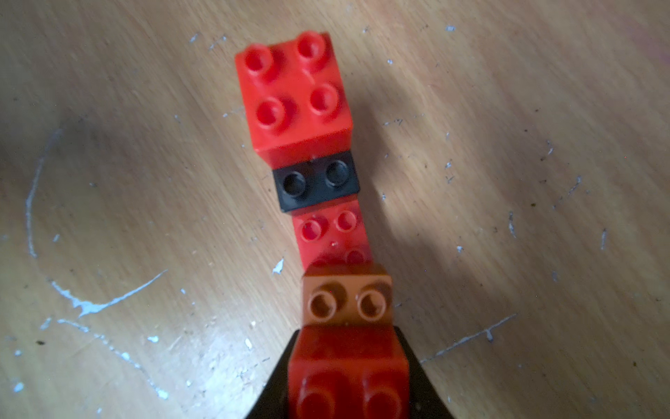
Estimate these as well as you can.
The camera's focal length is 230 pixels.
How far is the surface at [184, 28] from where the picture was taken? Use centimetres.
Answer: 13.6 cm
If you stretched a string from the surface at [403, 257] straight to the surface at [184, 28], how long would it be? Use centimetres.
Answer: 17.4 cm
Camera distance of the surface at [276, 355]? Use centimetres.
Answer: 11.8 cm
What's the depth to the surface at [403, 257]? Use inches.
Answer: 4.9 in
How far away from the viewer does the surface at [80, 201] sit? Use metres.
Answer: 0.124 m
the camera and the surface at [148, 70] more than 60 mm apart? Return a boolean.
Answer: true
